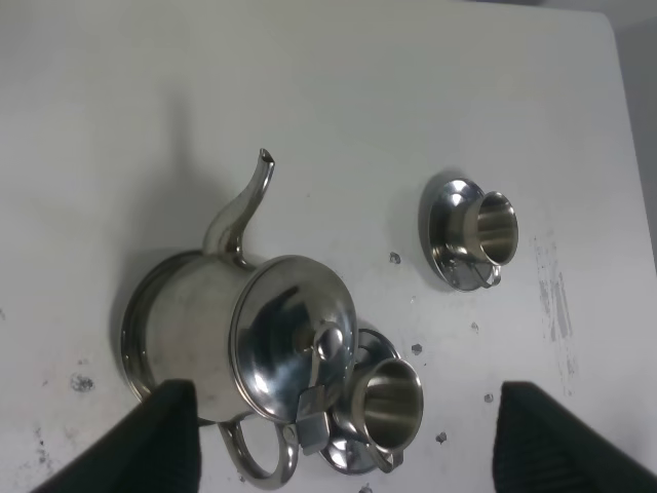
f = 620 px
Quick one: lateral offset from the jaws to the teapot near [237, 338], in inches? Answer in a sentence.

The off-center distance of the teapot near [237, 338] from the gripper centerline is 1.7 in left.

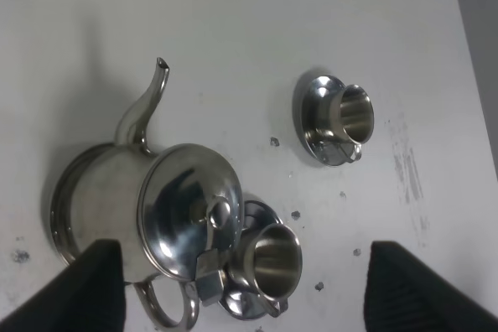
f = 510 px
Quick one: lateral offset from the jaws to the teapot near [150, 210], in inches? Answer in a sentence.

The off-center distance of the teapot near [150, 210] from the gripper centerline is 1.8 in left.

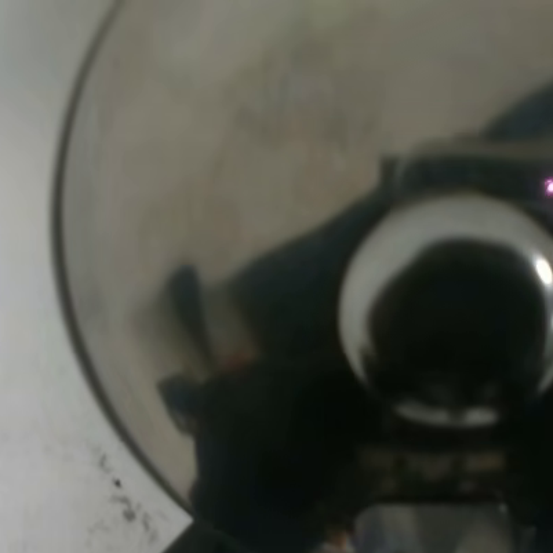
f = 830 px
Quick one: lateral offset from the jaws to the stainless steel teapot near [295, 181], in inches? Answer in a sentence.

The off-center distance of the stainless steel teapot near [295, 181] from the gripper centerline is 0.5 in left.

